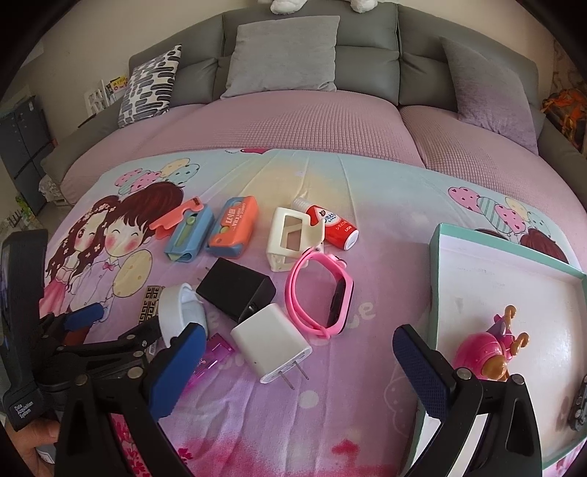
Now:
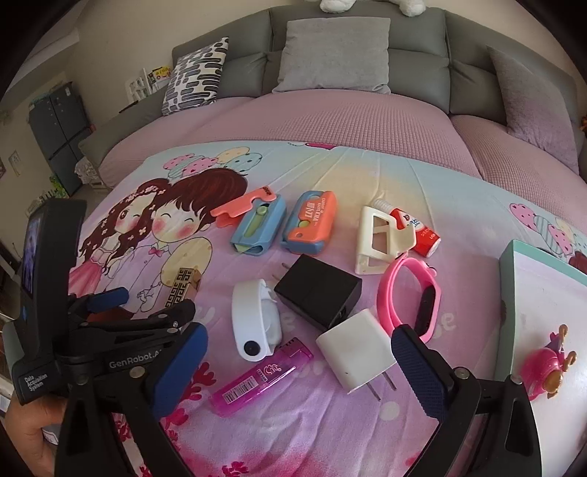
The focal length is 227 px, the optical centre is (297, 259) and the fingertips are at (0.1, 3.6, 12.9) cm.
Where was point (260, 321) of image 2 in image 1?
[180, 321]
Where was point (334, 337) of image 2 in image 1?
[243, 330]
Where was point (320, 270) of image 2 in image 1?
[234, 270]
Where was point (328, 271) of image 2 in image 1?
[240, 271]
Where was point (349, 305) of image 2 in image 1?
[260, 301]
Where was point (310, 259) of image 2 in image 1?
[226, 261]
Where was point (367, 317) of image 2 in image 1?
[273, 311]
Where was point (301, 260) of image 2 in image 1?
[217, 263]
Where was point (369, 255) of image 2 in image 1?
[277, 253]
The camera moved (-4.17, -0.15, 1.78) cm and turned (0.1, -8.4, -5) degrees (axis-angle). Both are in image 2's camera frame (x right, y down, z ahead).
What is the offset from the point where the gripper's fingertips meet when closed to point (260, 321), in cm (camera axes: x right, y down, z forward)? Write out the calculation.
Same point in image 1: (180, 321)
Lens distortion: too large to triangulate
Estimated depth: about 12.4 cm
Right of the camera = (x - centre x) * depth / focal length = (260 - 297) * 12.4 / 227 = -2.0 cm
Down from the camera = (y - centre y) * depth / focal length = (321 - 259) * 12.4 / 227 = 3.4 cm
From the fingertips = (right, down, depth) - fingertips = (-2.0, 3.4, 12.4) - (0.1, 3.6, 12.9) = (-2.1, -0.2, -0.5) cm
Between the fingers? maybe
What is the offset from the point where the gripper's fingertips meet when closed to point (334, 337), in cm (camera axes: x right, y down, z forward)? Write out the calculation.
Same point in image 1: (243, 330)
Lens distortion: too large to triangulate
Estimated depth: about 13.2 cm
Right of the camera: about 2.2 cm
Down from the camera: about 4.8 cm
From the fingertips = (right, down, depth) - fingertips = (2.2, 4.8, 13.2) - (0.1, 3.6, 12.9) = (2.1, 1.2, 0.3) cm
Between the fingers? maybe
